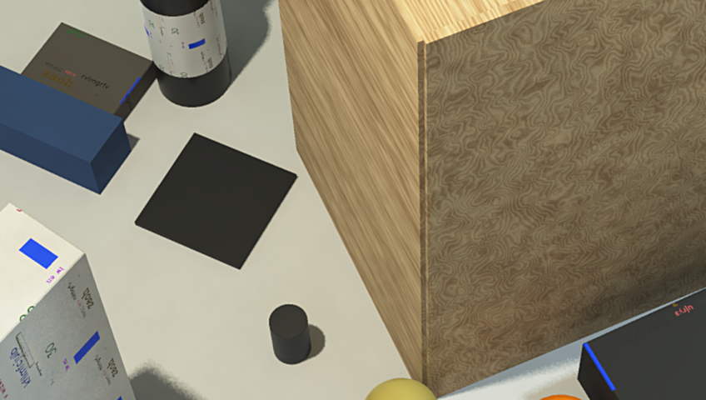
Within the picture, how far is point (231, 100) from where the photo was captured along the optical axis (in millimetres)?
1336

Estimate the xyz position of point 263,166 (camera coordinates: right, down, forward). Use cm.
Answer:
(-6.9, -2.6, 129.5)

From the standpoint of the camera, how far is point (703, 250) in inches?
46.23

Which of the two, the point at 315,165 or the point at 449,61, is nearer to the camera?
the point at 449,61

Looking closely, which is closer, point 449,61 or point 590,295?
point 449,61

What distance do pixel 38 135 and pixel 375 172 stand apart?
0.33 meters

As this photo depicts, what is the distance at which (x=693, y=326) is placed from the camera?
3.768 ft

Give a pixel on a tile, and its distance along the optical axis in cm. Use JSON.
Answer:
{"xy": [216, 200], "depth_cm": 128.0}

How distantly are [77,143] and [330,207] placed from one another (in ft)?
0.65

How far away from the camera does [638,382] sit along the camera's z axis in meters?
1.13

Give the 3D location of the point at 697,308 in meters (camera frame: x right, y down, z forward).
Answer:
(0.238, 0.075, 1.156)

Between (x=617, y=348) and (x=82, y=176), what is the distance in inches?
16.91

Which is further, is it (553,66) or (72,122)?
(72,122)

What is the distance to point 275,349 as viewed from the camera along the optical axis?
3.937ft

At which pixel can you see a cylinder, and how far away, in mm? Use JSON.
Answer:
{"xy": [290, 334], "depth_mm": 1174}

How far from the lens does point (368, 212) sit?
1.12m

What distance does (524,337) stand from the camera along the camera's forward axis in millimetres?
1166

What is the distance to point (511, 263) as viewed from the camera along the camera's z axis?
1069mm

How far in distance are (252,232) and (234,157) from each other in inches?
2.78
